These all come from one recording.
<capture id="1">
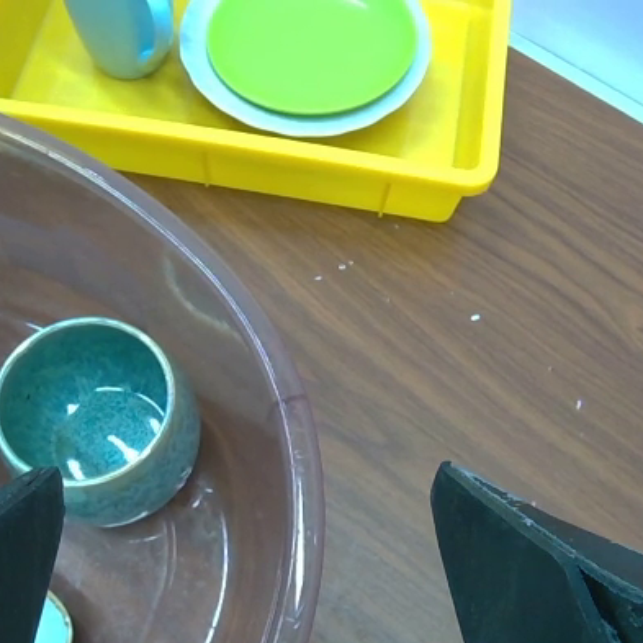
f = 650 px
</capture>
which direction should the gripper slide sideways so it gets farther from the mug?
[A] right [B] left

A

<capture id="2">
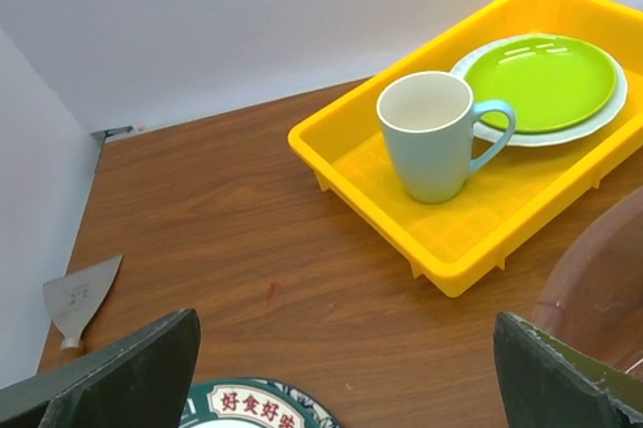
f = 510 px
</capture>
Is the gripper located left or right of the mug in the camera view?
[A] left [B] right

A

